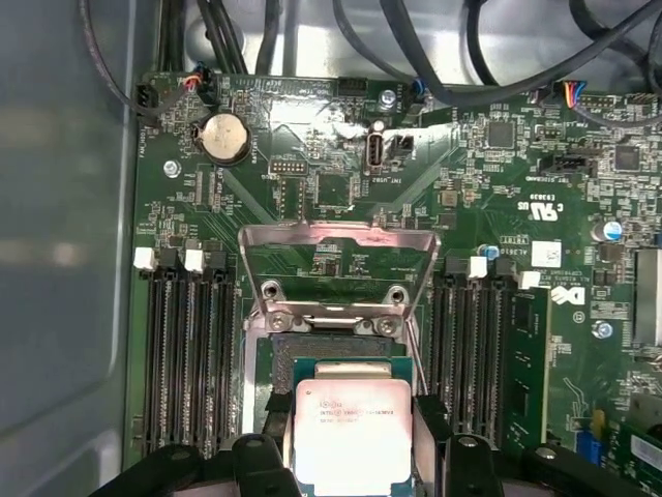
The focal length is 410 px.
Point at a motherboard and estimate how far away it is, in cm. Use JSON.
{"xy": [532, 333], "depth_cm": 15.9}
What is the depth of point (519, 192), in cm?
18.4
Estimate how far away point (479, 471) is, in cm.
9.2
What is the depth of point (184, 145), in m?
0.183
